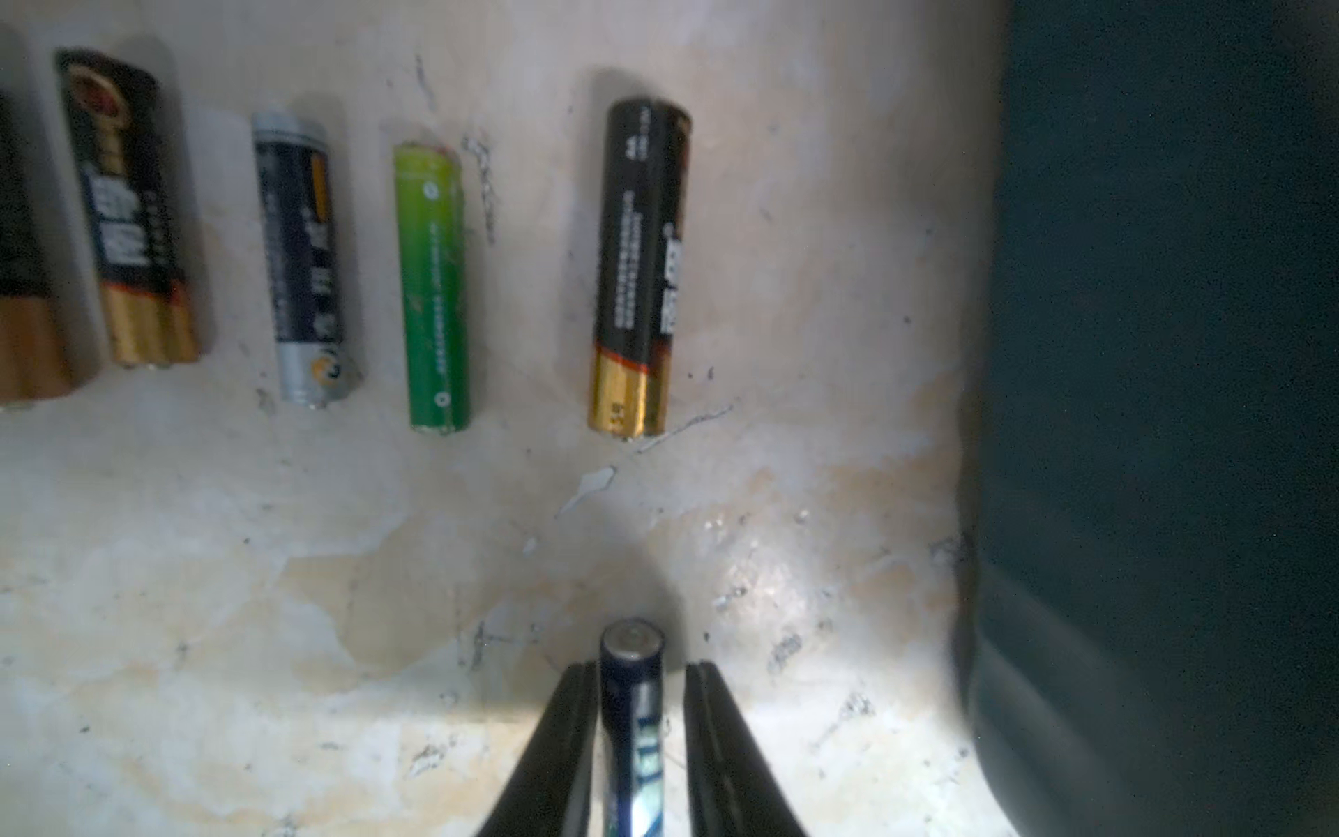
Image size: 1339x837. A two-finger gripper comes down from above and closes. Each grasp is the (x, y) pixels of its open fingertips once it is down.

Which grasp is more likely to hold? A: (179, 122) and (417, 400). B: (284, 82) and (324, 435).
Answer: B

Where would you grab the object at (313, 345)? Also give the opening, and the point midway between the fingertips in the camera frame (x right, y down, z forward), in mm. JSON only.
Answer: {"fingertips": [[309, 60], [334, 452]], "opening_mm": 61, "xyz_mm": [-57, -24, 81]}

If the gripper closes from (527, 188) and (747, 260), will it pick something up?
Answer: Yes

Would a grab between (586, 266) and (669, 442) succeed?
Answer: No

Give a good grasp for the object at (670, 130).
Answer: [[532, 275], [739, 296]]

